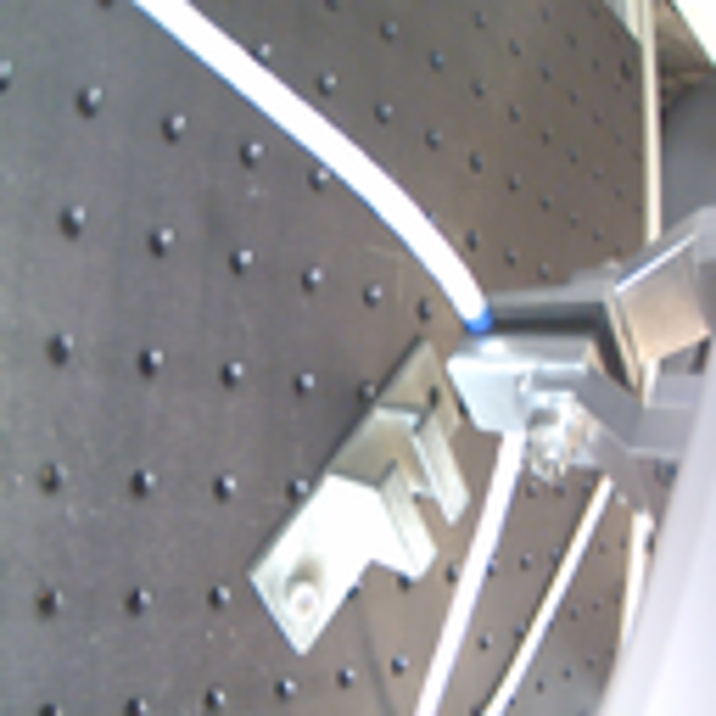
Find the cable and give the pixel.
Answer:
(310, 142)

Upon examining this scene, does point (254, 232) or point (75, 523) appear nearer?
point (75, 523)

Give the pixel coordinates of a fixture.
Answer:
[366,517]

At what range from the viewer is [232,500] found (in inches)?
6.54

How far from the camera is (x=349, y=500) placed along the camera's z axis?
0.180 metres

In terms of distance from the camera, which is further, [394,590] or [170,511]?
[394,590]

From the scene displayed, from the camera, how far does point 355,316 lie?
0.193 meters

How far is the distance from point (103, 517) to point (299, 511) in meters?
0.060

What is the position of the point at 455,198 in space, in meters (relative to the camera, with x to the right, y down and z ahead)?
(0.040, -0.046, 0.222)

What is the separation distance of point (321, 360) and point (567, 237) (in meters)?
0.150

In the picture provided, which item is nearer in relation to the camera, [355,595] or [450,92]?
[355,595]

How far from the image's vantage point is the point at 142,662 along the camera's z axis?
0.149m

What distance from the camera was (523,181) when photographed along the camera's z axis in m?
0.249

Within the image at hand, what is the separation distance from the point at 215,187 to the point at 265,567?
8.5 centimetres

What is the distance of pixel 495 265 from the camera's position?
0.237m

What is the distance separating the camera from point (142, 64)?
14.8 centimetres

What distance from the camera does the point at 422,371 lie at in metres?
0.205

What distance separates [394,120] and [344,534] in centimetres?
10.9

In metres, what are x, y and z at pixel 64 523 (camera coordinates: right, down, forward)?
(-0.074, 0.032, 0.137)
